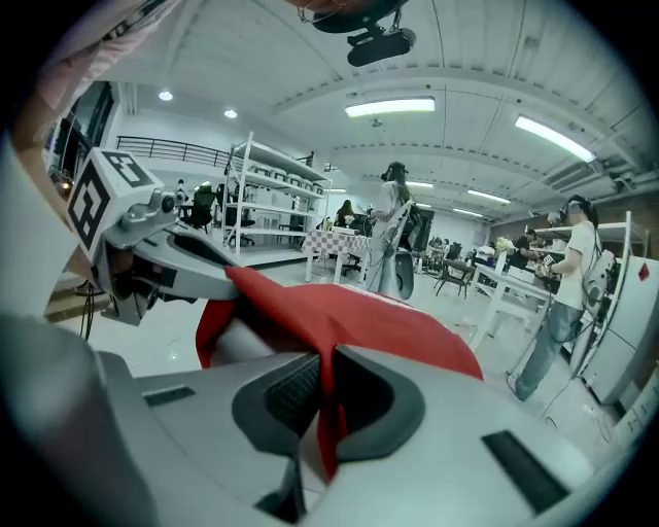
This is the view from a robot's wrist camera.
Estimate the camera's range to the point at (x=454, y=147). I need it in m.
2.349
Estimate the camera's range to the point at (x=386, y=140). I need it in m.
2.961
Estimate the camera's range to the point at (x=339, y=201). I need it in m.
5.040
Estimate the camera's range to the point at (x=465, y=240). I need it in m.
4.569
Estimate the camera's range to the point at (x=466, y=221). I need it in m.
4.482
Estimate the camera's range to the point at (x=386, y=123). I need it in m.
2.410
